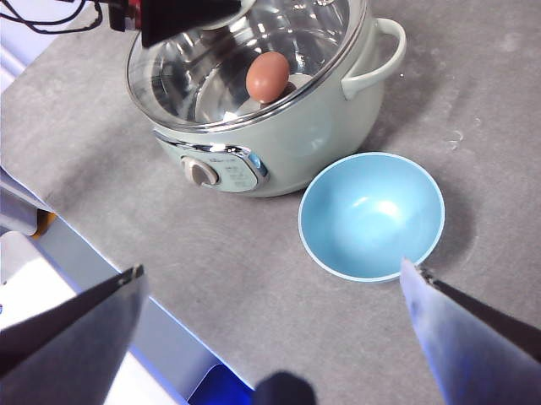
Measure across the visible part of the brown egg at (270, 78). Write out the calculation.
Actual size ≈ 4.5 cm
Opposite edges: (246, 78), (288, 78)
Apparent size = 288 − 246 = 42 px
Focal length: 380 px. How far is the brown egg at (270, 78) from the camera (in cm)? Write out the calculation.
Depth = focal length × actual size / apparent size = 380 × 4.5 / 42 = 40.7 cm
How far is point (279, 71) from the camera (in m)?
0.40
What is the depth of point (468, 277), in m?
0.33
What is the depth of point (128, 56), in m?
0.40
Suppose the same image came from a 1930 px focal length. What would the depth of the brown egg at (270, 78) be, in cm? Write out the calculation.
Depth = focal length × actual size / apparent size = 1930 × 4.5 / 42 = 206.8 cm
